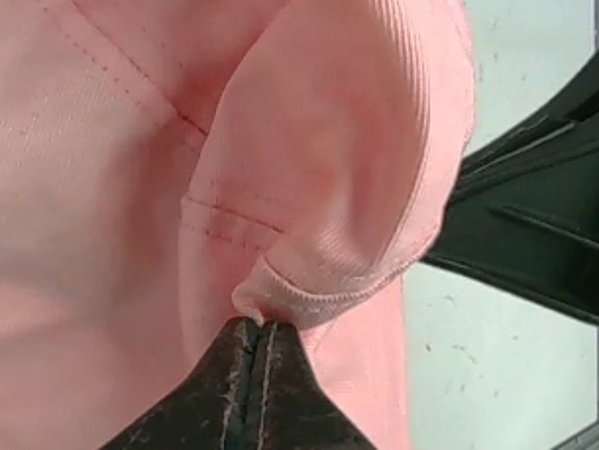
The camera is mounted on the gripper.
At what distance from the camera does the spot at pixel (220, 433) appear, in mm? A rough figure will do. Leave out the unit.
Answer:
89
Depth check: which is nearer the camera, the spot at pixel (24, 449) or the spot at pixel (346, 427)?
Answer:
spot at pixel (346, 427)
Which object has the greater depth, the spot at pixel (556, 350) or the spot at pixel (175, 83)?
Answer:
spot at pixel (556, 350)
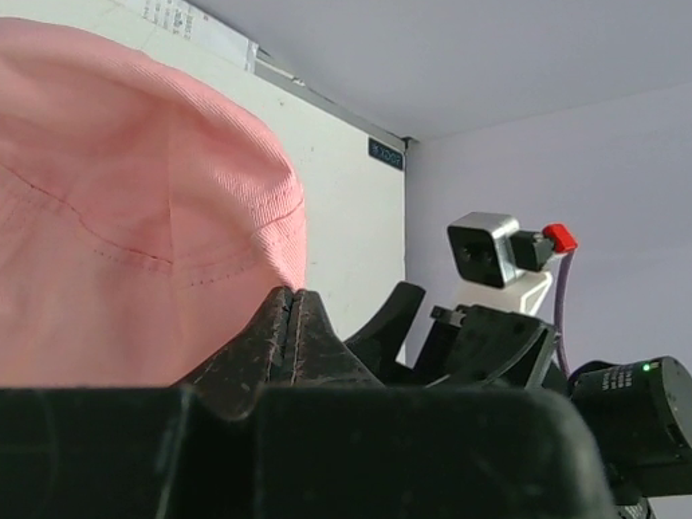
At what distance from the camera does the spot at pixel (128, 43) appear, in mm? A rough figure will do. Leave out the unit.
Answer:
540
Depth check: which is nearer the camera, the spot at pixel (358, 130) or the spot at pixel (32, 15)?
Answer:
spot at pixel (32, 15)
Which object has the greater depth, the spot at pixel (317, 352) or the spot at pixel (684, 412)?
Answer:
spot at pixel (684, 412)
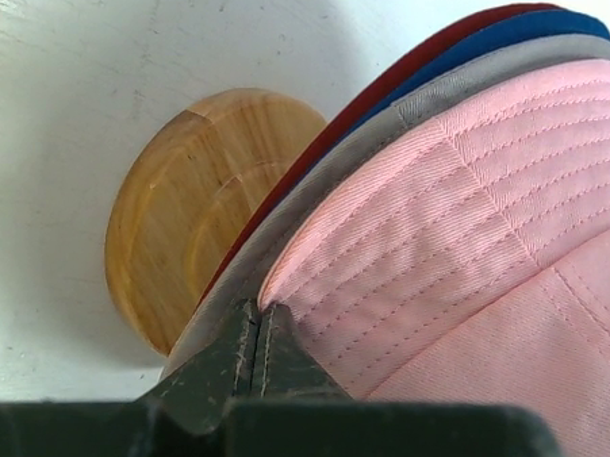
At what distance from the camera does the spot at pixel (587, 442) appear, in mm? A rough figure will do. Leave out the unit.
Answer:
138
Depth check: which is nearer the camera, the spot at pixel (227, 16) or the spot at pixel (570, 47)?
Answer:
spot at pixel (570, 47)
